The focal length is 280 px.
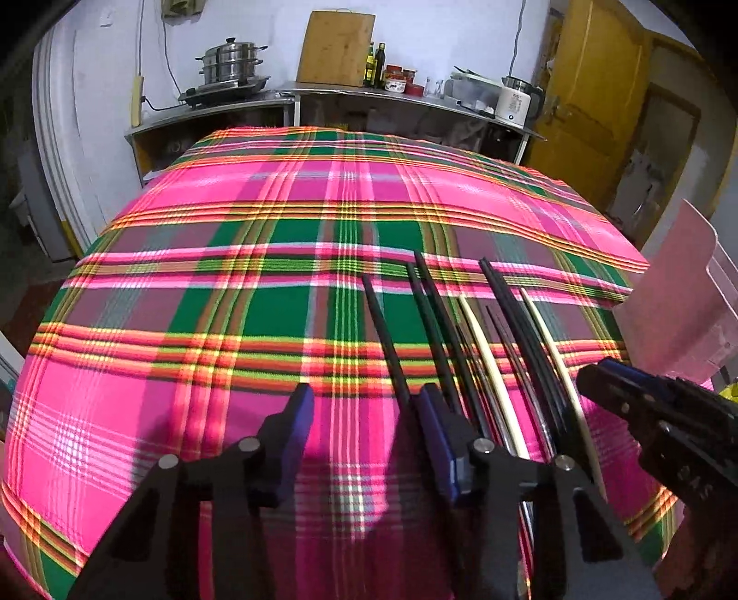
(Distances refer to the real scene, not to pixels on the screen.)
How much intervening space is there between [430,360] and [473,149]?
1.570 metres

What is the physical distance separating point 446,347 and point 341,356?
0.057 meters

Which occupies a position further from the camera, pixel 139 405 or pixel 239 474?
pixel 139 405

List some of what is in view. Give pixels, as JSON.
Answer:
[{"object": "yellow door", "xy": [594, 96]}]

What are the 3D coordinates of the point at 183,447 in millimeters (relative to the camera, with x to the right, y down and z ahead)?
(-80, 58, 98)

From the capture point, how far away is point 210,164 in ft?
0.932

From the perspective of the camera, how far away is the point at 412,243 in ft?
0.659

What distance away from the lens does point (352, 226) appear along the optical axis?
206mm

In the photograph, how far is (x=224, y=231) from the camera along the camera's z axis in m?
0.192

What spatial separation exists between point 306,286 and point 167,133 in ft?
4.329

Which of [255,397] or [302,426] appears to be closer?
[302,426]

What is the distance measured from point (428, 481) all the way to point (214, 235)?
21.1cm

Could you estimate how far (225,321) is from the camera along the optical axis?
0.469 ft

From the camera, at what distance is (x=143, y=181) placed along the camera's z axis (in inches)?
34.07

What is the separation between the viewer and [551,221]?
28.3cm

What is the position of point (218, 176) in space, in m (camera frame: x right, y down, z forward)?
(-0.162, -0.156, 0.257)

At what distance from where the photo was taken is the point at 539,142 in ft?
3.352

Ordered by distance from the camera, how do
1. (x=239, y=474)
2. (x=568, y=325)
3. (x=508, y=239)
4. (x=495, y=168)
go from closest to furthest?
(x=239, y=474) < (x=568, y=325) < (x=508, y=239) < (x=495, y=168)
